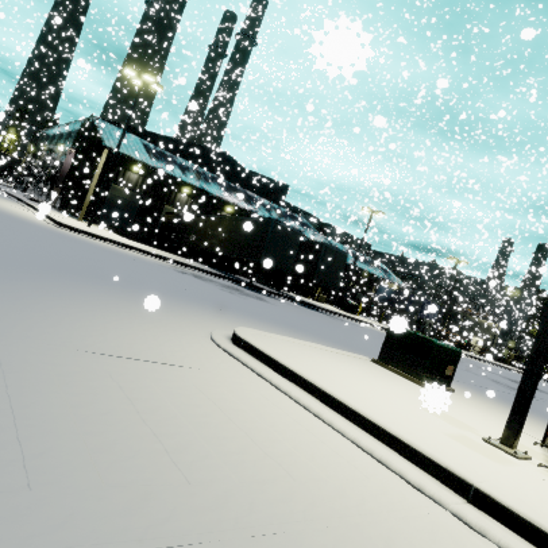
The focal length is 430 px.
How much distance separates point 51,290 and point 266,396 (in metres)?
4.15

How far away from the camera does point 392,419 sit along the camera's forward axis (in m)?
6.04

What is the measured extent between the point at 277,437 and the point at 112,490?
2153mm

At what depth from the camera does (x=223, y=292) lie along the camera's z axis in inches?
735

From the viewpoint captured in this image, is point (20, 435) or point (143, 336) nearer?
point (20, 435)

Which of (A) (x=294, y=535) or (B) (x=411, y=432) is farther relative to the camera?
(B) (x=411, y=432)

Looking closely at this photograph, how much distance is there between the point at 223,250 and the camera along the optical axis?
29.2m

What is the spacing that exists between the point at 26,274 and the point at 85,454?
19.3 feet

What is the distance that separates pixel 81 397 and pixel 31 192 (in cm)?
4853

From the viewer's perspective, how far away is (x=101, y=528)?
2.33m

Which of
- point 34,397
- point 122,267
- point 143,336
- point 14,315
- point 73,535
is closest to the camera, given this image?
point 73,535

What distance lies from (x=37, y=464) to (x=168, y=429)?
4.11 ft

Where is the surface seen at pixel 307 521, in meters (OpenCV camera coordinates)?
(0.22, 1.75, 3.19)

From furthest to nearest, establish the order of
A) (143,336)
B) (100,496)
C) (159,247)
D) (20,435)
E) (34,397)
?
1. (159,247)
2. (143,336)
3. (34,397)
4. (20,435)
5. (100,496)

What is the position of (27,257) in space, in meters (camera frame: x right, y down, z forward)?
(-5.61, -0.40, 9.53)

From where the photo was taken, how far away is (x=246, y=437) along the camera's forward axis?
4227 mm

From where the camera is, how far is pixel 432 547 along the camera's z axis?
3544mm

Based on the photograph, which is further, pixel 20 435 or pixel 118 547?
pixel 20 435

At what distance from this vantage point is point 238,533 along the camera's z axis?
2746 millimetres

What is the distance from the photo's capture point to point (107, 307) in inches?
297

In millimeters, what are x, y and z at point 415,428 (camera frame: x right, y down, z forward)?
(1861, 2039, 5993)

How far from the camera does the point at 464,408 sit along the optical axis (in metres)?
9.46

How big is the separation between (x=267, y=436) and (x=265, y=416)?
58cm
